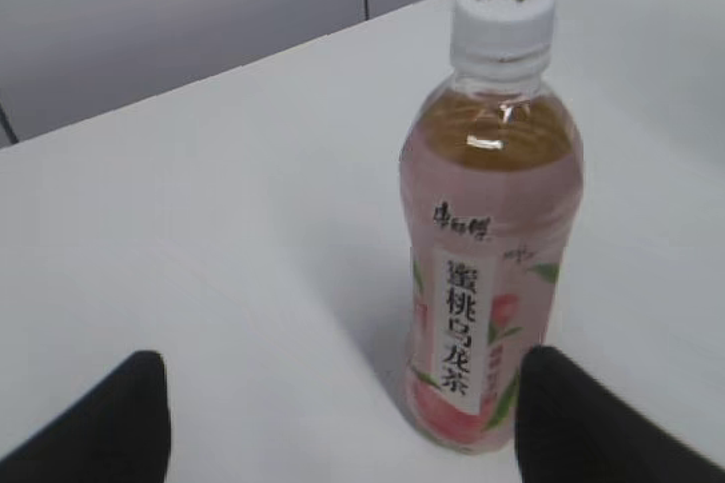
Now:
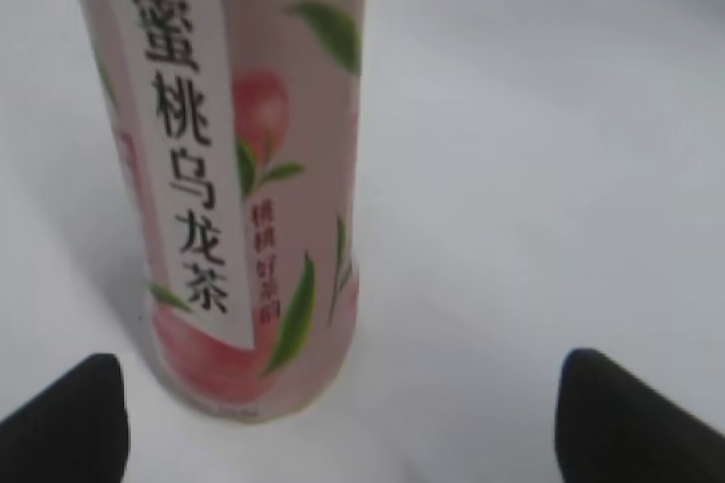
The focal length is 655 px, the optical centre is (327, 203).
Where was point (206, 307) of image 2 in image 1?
[452, 390]
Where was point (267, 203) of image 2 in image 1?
[500, 347]
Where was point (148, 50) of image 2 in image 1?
[449, 279]
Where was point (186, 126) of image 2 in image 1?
[462, 311]
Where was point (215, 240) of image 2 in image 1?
[466, 361]
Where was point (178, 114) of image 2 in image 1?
[458, 305]
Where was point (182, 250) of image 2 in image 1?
[444, 360]
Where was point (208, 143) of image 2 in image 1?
[473, 320]
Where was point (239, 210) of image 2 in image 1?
[484, 350]
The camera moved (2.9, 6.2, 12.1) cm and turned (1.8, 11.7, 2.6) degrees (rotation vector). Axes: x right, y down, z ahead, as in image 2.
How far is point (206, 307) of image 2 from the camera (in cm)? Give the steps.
Same point in image 1: (452, 390)
Lens distortion: small
Without the rotation = (452, 390) rotated by (-1.8, -11.7, -2.6) degrees = (326, 406)
Disparity in x = 326 − 206 = 120 px
Pixels from centre = 326 − 327 = -1 px
Depth = (focal length × move right − pixels from centre × move ahead) / disparity = (655 × 2.9 − (-1) × 12.1) / 120 = (1899.5 − (-12.1)) / 120 = 1911.6 / 120 = 15.9 cm
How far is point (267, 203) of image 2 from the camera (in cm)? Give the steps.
Same point in image 1: (500, 347)
Lens distortion: small
Without the rotation = (500, 347) rotated by (-1.8, -11.7, -2.6) degrees = (370, 359)
Disparity in y = 359 − 203 = 156 px
Pixels from centre = 359 − 203 = 156 px
Depth = (focal length × move down − pixels from centre × move ahead) / disparity = (655 × 6.2 − 156 × 12.1) / 156 = (4061 − 1887.6) / 156 = 2173.4 / 156 = 13.9 cm
